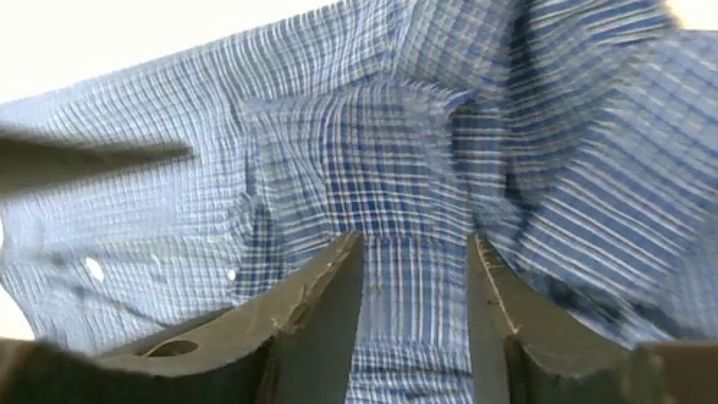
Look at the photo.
fingertip-to-cloth seen at (537, 93) lateral offset: Right: 48 millimetres
the cloth seen at (537, 93) ahead of fingertips along the gripper's pointing direction: 98 millimetres
